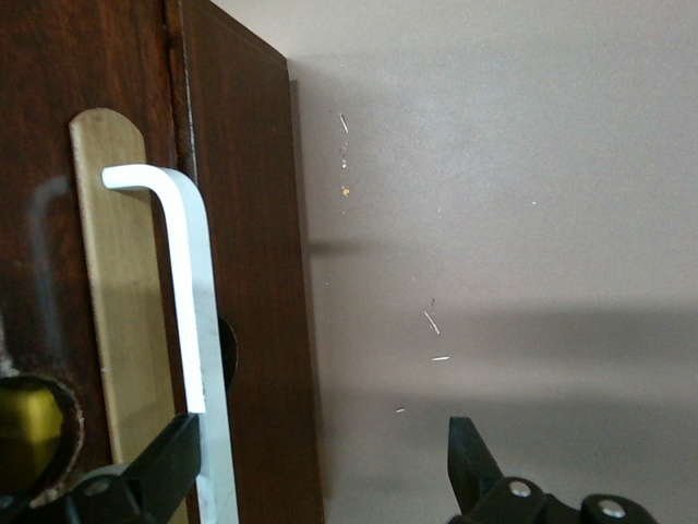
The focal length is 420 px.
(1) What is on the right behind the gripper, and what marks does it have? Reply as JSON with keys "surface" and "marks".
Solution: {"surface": "plain pale wall", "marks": "small scratches and chips"}
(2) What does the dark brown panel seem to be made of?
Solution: It seems to be made of wood.
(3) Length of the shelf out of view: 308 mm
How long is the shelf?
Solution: The shelf is 308 mm long.
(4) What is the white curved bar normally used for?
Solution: Pulling a door open or closed
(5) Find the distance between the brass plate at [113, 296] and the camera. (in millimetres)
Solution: 144 mm
